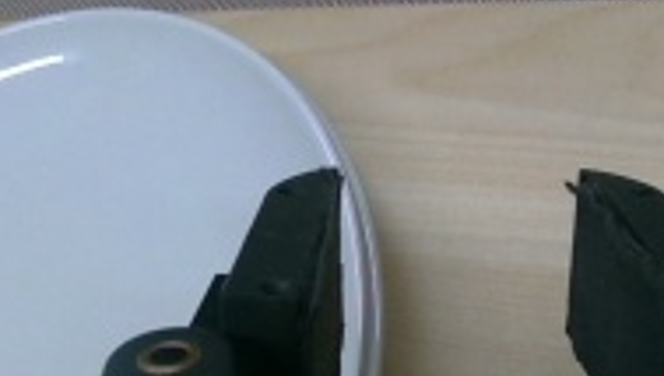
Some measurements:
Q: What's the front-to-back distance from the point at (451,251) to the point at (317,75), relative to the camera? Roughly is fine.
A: 42 millimetres.
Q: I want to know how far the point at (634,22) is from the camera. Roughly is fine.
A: Around 197 millimetres.
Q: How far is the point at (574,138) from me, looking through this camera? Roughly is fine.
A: 186 millimetres or so.
